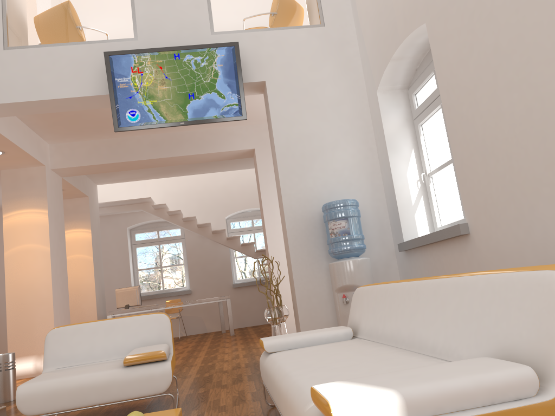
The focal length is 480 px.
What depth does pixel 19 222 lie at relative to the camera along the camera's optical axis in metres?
6.97

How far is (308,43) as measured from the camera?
5.46m

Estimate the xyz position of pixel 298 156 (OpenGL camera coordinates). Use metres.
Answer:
(0.23, 0.55, -5.20)

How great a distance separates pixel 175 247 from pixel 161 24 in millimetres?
8679

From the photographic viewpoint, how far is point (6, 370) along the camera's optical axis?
4702 millimetres

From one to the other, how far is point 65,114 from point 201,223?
4326mm

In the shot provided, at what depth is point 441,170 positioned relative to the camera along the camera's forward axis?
463cm

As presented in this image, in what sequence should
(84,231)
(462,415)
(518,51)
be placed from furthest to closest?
(84,231)
(518,51)
(462,415)

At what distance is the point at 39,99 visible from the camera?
5.04 meters

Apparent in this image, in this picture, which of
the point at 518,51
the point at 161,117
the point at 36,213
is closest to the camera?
the point at 518,51

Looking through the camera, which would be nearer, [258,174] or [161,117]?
[161,117]

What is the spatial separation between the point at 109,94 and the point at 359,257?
9.95 feet

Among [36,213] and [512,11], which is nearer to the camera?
[512,11]

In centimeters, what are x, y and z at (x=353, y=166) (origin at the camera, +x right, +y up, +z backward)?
(82, 46, -524)

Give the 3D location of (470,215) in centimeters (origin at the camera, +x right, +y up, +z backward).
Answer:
(140, -6, -347)

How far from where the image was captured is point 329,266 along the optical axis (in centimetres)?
475

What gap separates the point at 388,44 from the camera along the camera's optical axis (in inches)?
182

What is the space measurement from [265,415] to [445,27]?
2.93 meters

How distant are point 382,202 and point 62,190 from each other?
5306 mm

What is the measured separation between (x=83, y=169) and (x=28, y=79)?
264 centimetres

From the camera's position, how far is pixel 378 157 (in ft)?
17.3

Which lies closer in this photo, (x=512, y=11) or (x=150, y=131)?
(x=512, y=11)

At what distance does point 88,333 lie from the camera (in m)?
3.58
